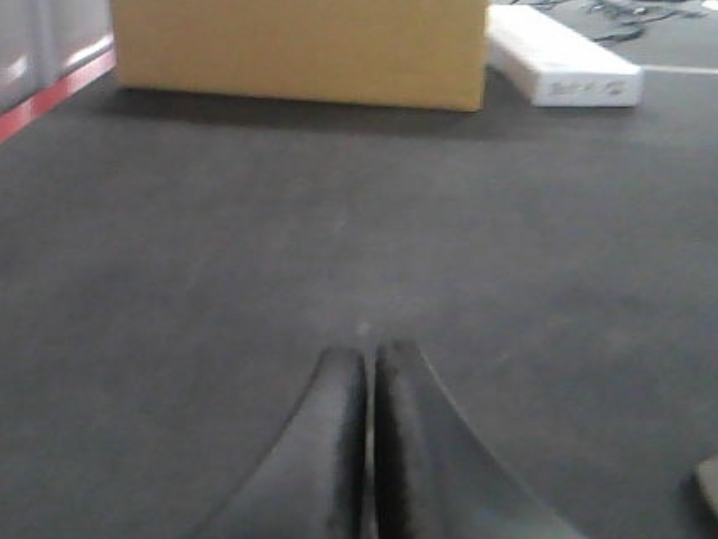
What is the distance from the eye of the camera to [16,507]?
1.245ft

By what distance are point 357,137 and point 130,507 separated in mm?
586

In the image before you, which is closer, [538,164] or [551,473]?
[551,473]

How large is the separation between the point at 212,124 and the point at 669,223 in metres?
0.497

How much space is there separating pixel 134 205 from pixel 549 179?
0.388 metres

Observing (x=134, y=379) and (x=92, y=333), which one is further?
(x=92, y=333)

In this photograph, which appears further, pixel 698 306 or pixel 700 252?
pixel 700 252

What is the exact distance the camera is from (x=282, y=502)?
80mm

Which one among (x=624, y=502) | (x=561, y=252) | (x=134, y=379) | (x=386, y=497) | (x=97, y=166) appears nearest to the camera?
(x=386, y=497)

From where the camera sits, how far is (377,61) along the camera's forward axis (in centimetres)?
99.8

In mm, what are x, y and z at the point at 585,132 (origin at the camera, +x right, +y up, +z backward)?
(262, 158, -957)

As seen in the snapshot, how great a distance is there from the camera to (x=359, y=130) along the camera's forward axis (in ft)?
3.037

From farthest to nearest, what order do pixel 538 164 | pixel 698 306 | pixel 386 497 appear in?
pixel 538 164 → pixel 698 306 → pixel 386 497

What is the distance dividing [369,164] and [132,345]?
1.242 feet

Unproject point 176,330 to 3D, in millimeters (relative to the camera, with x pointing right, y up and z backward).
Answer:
(-112, -37, -520)

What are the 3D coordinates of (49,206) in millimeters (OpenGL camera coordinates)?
(-254, 52, -691)

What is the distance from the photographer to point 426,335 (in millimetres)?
524

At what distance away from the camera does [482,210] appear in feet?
2.365

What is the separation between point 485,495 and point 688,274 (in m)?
0.587

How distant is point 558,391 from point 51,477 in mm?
266

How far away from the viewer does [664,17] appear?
6.047 ft

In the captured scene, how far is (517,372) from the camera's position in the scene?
1.614ft

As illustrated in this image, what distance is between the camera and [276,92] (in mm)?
1026
